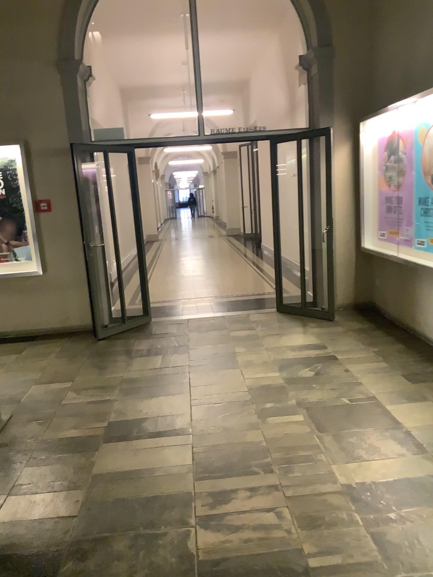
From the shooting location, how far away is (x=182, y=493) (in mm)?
2496

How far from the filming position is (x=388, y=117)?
180 inches

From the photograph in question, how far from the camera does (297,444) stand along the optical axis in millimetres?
2898

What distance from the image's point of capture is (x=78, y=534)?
2240 mm

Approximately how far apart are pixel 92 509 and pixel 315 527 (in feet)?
3.62

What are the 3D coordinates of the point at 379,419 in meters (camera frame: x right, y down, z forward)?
(1.07, 0.89, 3.13)

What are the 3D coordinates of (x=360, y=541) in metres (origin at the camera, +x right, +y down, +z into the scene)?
(0.63, 1.12, 2.08)

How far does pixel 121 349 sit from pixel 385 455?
2.94 meters

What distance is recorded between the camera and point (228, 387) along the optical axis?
3816 mm

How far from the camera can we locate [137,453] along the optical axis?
2912 millimetres

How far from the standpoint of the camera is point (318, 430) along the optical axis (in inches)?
120

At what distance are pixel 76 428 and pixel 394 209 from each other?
3571 mm

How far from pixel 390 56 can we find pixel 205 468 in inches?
161

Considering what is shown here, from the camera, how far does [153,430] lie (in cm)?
318

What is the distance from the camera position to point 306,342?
4.79m

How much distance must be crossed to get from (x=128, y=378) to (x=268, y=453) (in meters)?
1.69

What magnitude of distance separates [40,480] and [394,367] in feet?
9.22

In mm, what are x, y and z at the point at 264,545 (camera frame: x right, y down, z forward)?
(211, 1152, 2096)
